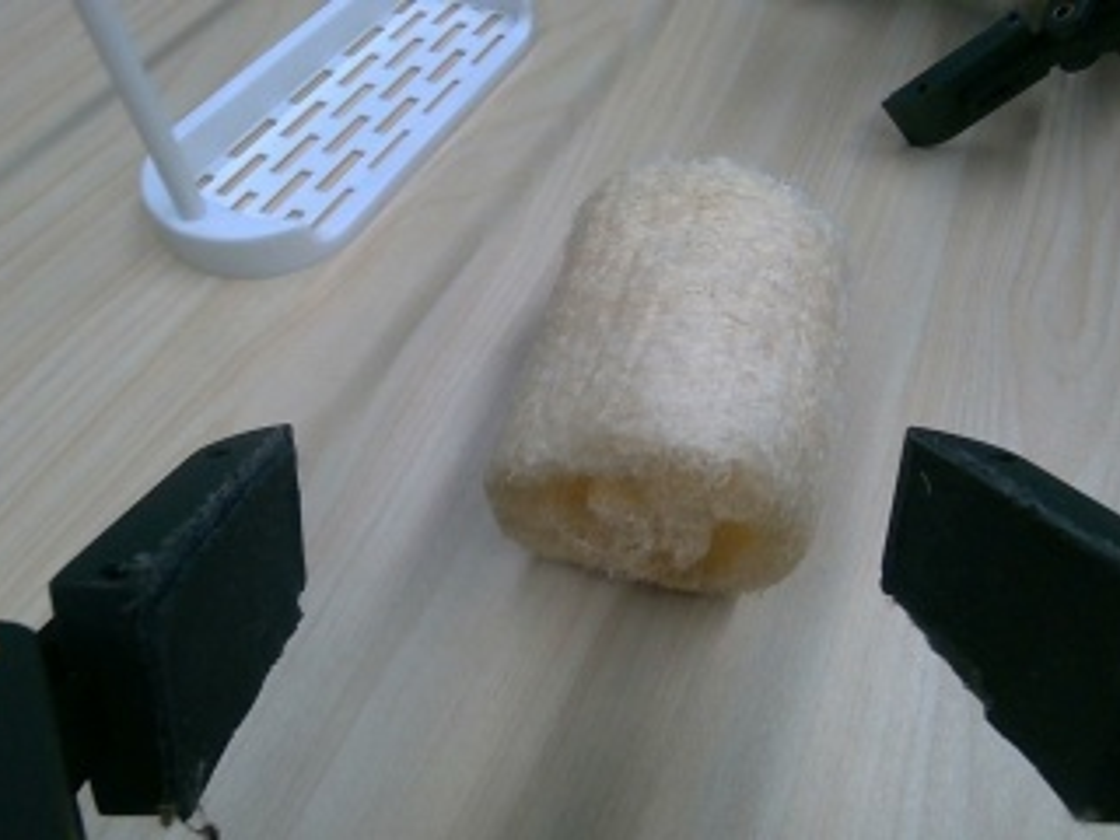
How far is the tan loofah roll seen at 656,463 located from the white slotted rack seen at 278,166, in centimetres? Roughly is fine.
The straight-line distance between the tan loofah roll seen at 656,463 and the white slotted rack seen at 278,166 is 18 centimeters.
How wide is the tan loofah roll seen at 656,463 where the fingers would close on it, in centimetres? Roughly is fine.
The width of the tan loofah roll seen at 656,463 is 5 centimeters.
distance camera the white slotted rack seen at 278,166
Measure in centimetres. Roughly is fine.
The distance from the camera to the white slotted rack seen at 278,166 is 25 centimeters.
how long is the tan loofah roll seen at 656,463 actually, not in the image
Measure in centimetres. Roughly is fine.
The physical length of the tan loofah roll seen at 656,463 comes to roughly 8 centimeters.
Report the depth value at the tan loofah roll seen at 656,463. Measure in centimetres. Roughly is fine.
The range from the camera to the tan loofah roll seen at 656,463 is 12 centimeters.
